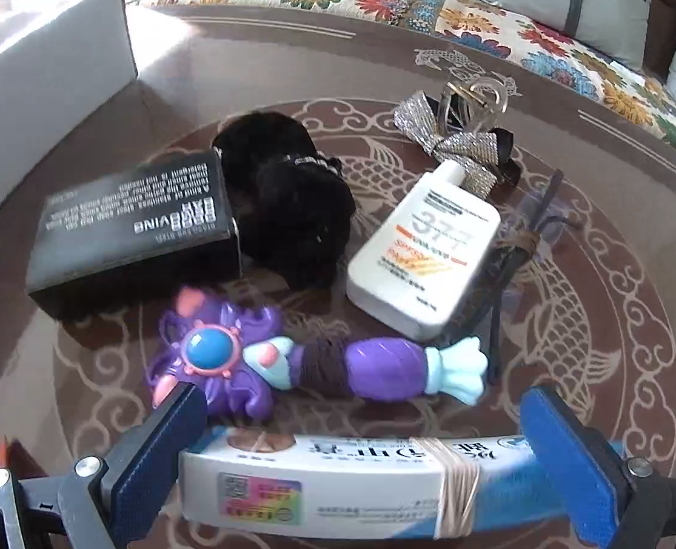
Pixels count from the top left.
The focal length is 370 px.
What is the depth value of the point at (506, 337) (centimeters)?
16.1 cm.

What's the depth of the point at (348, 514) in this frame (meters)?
0.086 m, roughly.

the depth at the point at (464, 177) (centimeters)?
Roughly 19.7 cm.

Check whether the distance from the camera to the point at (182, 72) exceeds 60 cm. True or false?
false

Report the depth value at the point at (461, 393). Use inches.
That's 5.1 in.

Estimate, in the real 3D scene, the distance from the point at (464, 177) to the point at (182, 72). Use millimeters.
Close to 261 mm.

